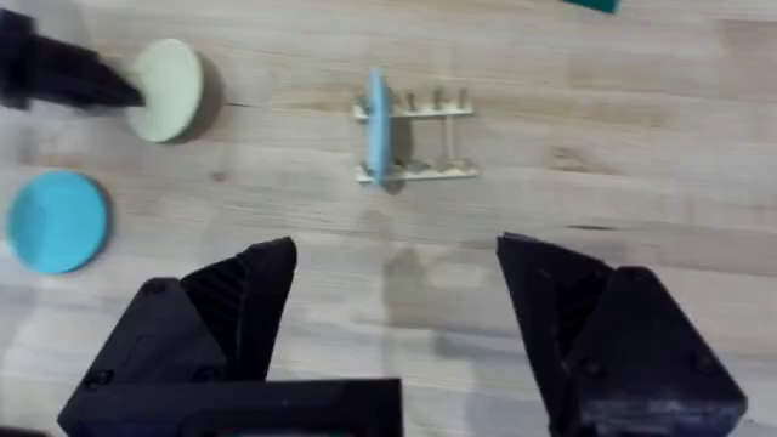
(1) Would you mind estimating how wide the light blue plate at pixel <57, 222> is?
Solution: 11.8 centimeters
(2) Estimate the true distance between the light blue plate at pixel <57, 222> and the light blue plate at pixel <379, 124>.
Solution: 39.3 centimeters
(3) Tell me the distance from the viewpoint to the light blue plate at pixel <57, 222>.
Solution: 49.5 centimeters
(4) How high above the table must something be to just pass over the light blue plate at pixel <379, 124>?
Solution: 11.9 centimeters
